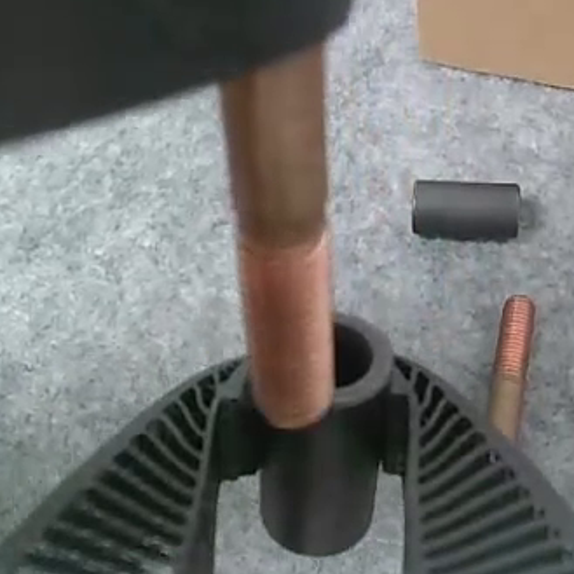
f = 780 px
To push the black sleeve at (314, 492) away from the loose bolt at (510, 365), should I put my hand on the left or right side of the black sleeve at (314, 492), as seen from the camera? right
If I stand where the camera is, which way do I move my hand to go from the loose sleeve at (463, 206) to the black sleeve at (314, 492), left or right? left
